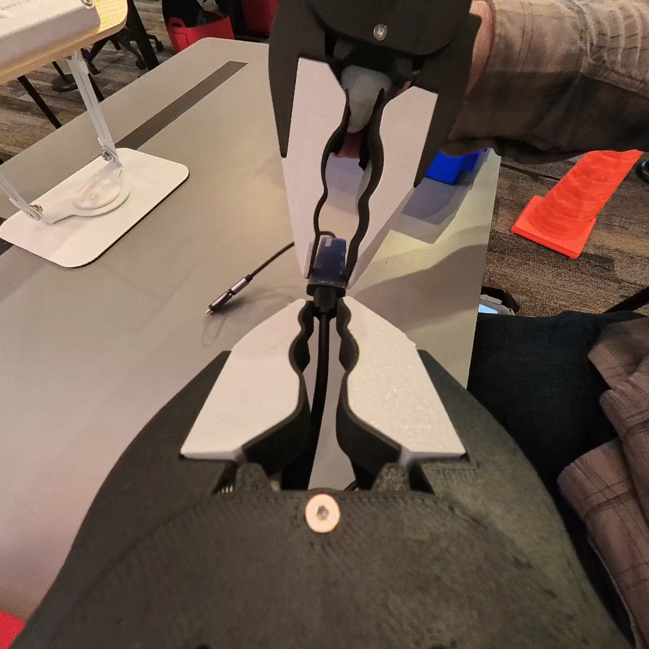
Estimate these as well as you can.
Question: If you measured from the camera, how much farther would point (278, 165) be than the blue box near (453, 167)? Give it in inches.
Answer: 2.2

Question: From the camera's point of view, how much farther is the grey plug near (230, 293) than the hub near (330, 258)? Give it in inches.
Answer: 4.9

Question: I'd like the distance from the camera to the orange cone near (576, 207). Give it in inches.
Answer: 43.6

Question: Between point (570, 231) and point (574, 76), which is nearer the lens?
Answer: point (574, 76)

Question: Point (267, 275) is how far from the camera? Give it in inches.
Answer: 12.8

